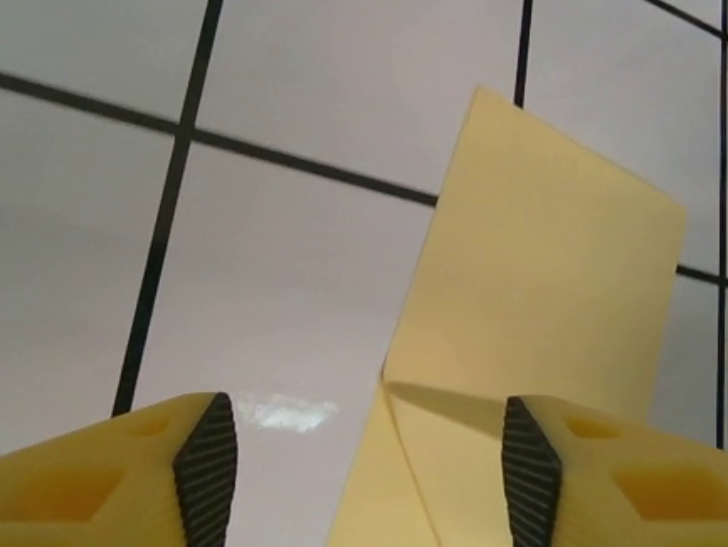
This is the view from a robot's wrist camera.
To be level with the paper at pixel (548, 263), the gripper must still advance eleven centimetres.
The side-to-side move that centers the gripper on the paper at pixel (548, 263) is six centimetres right.
